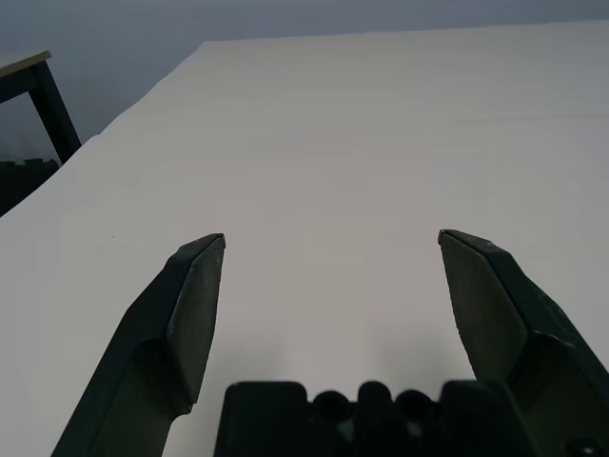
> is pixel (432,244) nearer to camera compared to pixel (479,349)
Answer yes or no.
no
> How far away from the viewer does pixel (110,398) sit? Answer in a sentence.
From where the picture was taken, pixel (110,398) is about 65mm away.
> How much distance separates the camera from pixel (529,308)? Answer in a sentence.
In this image, the depth of pixel (529,308) is roughly 80mm.
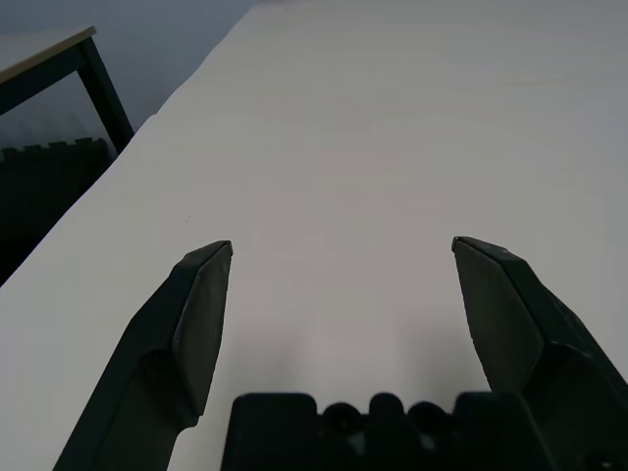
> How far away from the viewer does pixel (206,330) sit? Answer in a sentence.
From where the picture was taken, pixel (206,330) is about 95mm away.
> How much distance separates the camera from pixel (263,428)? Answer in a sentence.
In this image, the depth of pixel (263,428) is roughly 63mm.
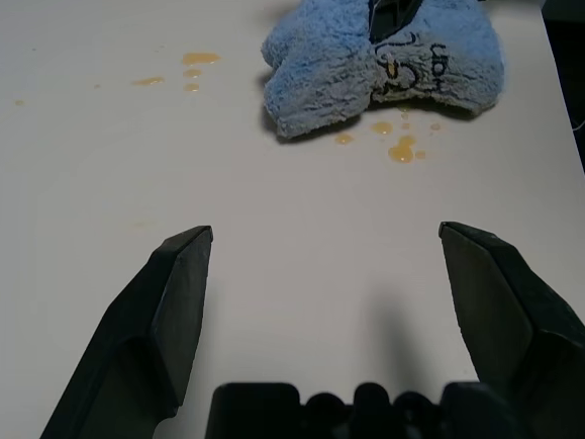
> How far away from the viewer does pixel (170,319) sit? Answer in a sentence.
From where the picture was taken, pixel (170,319) is about 84mm away.
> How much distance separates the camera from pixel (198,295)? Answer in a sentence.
In this image, the depth of pixel (198,295) is roughly 106mm.
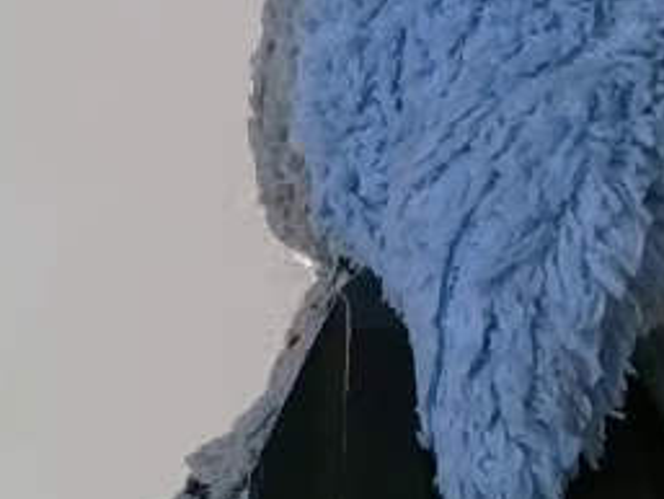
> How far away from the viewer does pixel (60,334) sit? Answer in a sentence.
From where the picture was taken, pixel (60,334) is about 206mm away.
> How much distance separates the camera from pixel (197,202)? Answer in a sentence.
In this image, the depth of pixel (197,202) is roughly 192mm.
